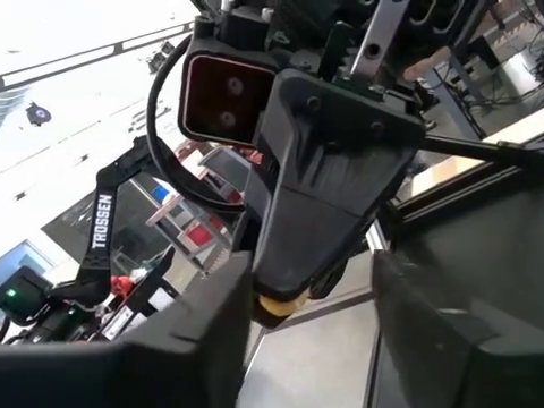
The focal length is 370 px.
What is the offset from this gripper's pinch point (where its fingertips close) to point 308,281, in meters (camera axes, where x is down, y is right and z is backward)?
(0.005, -0.003, 0.002)

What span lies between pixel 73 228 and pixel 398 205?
464.9cm

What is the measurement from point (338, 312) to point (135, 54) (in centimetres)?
412.0

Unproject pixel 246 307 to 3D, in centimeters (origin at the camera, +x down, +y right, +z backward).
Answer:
(2.5, -0.6, -9.0)

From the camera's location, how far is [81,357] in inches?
1.36

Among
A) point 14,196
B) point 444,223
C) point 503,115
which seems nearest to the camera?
point 444,223

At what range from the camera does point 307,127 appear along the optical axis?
12.8cm

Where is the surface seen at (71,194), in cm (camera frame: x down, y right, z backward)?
(-12.0, -247.1, -460.0)

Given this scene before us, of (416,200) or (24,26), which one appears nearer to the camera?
(416,200)

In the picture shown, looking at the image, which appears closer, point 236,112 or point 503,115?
point 236,112

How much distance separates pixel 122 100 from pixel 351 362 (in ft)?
14.86

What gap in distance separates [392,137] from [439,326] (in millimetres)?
75

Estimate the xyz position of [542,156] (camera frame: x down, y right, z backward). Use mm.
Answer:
(-62, 357, -472)

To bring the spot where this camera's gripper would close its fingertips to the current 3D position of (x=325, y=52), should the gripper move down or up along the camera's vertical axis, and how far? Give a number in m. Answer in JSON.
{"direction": "up", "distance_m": 0.075}

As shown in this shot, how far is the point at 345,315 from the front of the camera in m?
2.10

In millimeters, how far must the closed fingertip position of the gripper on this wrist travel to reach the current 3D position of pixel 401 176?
46

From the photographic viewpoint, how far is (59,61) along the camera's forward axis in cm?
391.4

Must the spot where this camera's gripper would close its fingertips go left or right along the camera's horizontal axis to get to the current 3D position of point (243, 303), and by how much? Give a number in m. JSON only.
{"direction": "left", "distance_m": 0.020}

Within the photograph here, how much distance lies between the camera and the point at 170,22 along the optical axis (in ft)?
15.62

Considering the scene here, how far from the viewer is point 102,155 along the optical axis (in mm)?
4880

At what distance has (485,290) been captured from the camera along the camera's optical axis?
39.7 cm

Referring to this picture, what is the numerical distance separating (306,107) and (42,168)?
5158 millimetres

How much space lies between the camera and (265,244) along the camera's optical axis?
0.11 metres

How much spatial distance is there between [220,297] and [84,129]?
208.86 inches

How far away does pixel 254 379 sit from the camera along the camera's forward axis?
7.524ft

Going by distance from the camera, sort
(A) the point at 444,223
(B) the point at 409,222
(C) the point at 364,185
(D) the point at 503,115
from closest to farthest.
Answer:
(C) the point at 364,185, (A) the point at 444,223, (B) the point at 409,222, (D) the point at 503,115

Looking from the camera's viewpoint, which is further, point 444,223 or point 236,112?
point 444,223
